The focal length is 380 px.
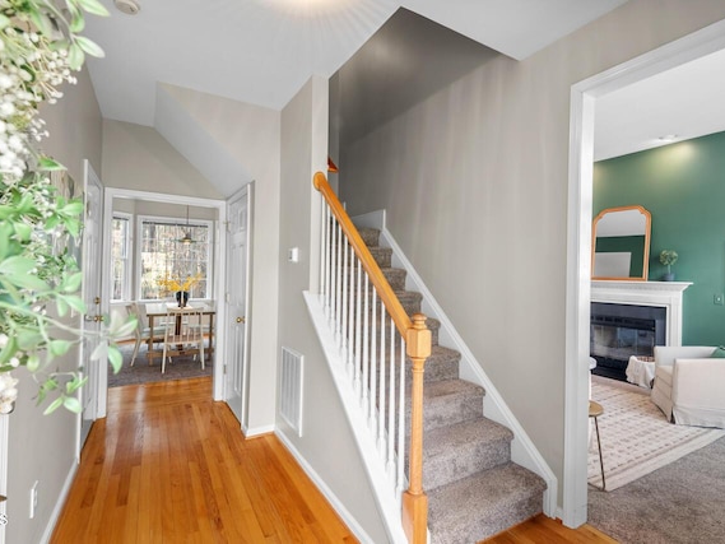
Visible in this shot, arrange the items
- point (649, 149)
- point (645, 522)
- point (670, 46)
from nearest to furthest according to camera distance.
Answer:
point (670, 46) < point (645, 522) < point (649, 149)

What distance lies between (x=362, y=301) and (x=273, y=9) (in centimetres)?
205

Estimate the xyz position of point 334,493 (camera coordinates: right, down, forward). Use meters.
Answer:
(-0.16, 1.32, 2.26)

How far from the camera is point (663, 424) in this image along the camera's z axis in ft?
11.6

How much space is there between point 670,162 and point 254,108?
512 cm

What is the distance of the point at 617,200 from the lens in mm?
5310

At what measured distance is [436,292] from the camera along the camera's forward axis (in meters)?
3.13

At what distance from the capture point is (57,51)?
590mm

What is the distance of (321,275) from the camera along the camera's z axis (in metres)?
2.68

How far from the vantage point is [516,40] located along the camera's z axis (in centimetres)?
220

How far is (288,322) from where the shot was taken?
308cm

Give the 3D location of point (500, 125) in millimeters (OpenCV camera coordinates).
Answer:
(939, -999, 2561)

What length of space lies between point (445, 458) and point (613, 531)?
97 cm

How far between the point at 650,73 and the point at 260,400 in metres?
3.41

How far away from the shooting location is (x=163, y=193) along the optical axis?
12.6 feet

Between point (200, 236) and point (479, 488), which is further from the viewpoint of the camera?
point (200, 236)

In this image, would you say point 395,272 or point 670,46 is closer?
point 670,46

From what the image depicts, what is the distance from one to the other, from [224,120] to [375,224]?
1679 millimetres

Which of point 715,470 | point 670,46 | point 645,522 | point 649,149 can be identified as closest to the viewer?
point 670,46

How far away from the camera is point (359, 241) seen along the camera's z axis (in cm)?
222

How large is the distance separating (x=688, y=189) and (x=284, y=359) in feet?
17.2

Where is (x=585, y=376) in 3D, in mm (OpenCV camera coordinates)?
(1230, 576, 2059)

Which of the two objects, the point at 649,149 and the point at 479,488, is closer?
the point at 479,488
